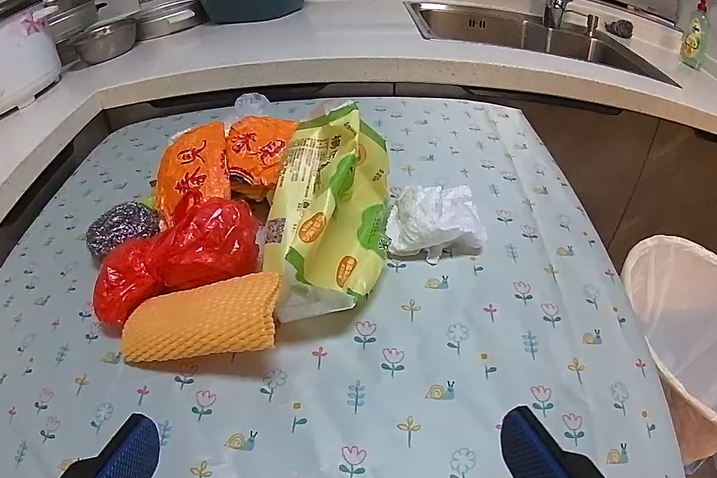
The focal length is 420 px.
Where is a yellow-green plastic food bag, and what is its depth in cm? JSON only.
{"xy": [326, 217], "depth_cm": 26.8}
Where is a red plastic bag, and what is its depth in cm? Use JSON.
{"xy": [209, 245], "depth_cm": 30.3}
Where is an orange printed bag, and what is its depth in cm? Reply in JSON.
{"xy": [194, 159], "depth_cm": 39.0}
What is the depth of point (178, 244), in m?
0.30
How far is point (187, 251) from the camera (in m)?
0.30
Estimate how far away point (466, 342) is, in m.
0.29
